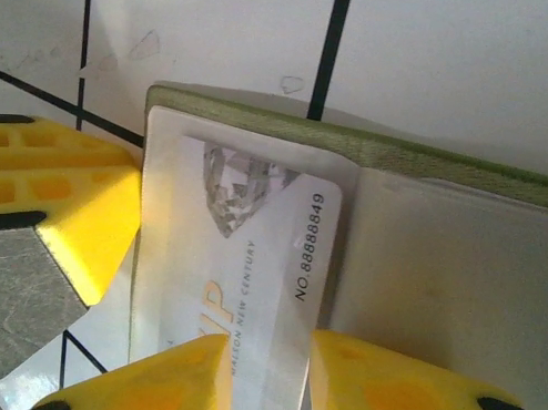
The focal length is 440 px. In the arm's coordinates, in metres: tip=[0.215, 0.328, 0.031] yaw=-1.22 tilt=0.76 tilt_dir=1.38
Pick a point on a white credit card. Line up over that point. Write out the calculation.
White credit card: at (253, 222)
Going straight down, the gripper lands at: (295, 339)
Gap right in the image ≈ -0.013 m
Gap up in the image ≈ 0.026 m
Image right, in the arm's axes = (cos(yaw), sin(yaw)) = (cos(-1.22), sin(-1.22)) = (0.344, -0.939)
Image up, in the arm's axes = (-sin(yaw), cos(yaw)) = (0.939, 0.344)
Move = gap right × image right + gap up × image up = -0.013 × (0.344, -0.939) + 0.026 × (0.939, 0.344) = (0.020, 0.021) m
New position = tip + move = (0.215, 0.328) + (0.020, 0.021) = (0.235, 0.349) m
Length of the move = √(0.020² + 0.021²) = 0.029 m
Lined up to begin with (within 0.02 m)? 0.029 ≥ 0.02, so no
